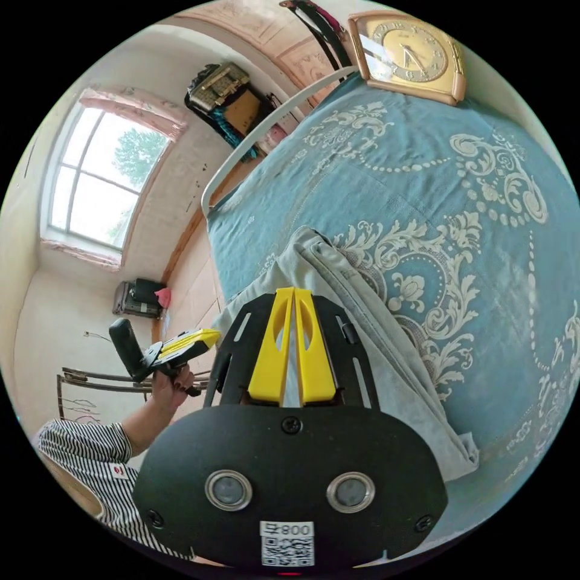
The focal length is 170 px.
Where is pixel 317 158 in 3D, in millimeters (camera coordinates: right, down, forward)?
(63, -355, 354)

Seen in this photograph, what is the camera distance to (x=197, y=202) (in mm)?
2256

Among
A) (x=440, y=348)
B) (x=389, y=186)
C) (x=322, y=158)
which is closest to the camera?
(x=440, y=348)

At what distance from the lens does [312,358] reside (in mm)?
73

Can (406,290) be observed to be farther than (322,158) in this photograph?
No

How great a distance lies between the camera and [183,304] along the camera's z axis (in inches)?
85.59

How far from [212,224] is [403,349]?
0.704 meters

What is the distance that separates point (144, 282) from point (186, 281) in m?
1.454

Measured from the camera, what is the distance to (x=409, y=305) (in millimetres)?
202

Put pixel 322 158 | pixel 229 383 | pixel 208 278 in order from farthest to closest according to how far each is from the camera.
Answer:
1. pixel 208 278
2. pixel 322 158
3. pixel 229 383

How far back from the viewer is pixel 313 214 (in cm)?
32.8

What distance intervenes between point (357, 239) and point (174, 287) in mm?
3228

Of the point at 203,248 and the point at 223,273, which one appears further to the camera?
the point at 203,248

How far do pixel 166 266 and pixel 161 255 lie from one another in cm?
28.4

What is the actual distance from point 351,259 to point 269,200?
305mm

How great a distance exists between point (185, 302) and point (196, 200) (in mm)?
1622

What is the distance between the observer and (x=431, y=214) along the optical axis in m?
0.193

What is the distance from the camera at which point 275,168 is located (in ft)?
1.475

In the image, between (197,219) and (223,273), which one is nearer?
(223,273)

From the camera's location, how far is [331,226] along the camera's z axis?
11.68 inches

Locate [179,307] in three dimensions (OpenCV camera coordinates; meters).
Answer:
(-1.741, 0.175, 2.266)

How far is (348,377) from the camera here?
0.065 m

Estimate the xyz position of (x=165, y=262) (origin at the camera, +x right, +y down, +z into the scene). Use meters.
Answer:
(-2.496, -0.647, 2.727)
